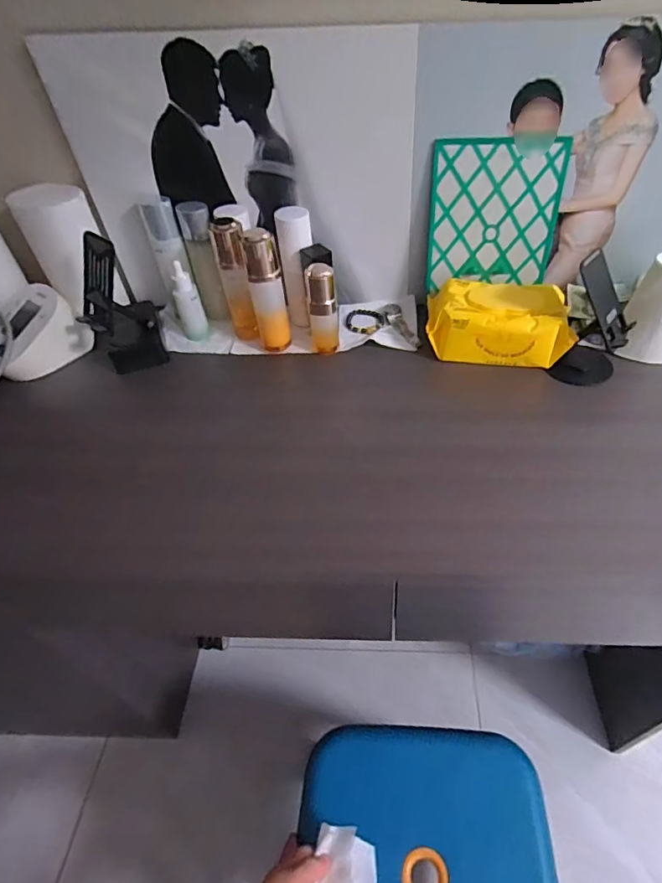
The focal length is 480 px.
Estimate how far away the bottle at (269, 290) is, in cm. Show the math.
Opposite edges: (256, 228), (277, 352)
Actual size ≈ 16.5 cm
Size in the image = √((277 − 256)² + (352 − 228)²) = 126 px
Depth = focal length × actual size ÷ size in the image = 480 × 16.5 ÷ 126 = 62.9 cm
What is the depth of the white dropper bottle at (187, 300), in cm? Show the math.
Opposite edges: (174, 260), (200, 340)
Actual size ≈ 12.0 cm
Size in the image = √((200 − 174)² + (340 − 260)²) = 84 px
Depth = focal length × actual size ÷ size in the image = 480 × 12.0 ÷ 84 = 68.6 cm
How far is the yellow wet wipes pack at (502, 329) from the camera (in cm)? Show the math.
Opposite edges: (426, 328), (578, 339)
Actual size ≈ 20.9 cm
Size in the image = √((578 − 426)² + (339 − 328)²) = 152 px
Depth = focal length × actual size ÷ size in the image = 480 × 20.9 ÷ 152 = 66.0 cm
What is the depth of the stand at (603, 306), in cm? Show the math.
Opposite edges: (602, 250), (562, 382)
Actual size ≈ 17.4 cm
Size in the image = √((602 − 562)² + (382 − 250)²) = 138 px
Depth = focal length × actual size ÷ size in the image = 480 × 17.4 ÷ 138 = 60.5 cm
